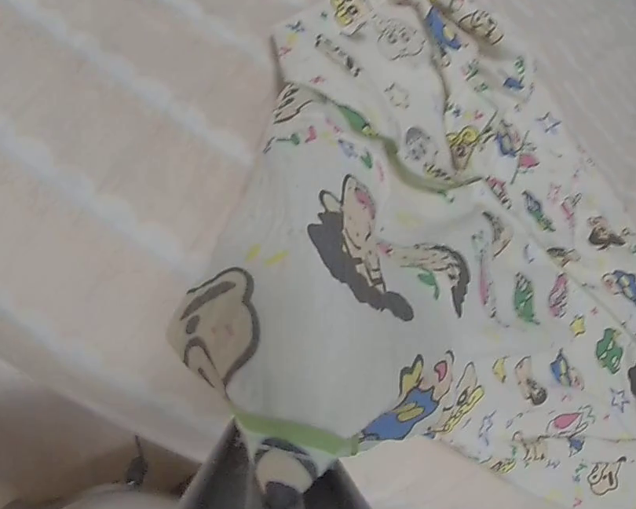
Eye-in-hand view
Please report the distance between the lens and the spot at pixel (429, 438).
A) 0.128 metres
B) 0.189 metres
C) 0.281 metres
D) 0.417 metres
C
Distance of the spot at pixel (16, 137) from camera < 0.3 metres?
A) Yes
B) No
A
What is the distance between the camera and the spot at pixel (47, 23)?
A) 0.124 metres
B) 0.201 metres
B
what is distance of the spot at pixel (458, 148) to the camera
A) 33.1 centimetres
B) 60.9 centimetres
A
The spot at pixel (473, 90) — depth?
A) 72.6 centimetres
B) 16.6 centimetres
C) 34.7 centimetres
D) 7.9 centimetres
C
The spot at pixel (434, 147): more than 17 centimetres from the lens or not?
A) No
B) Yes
B
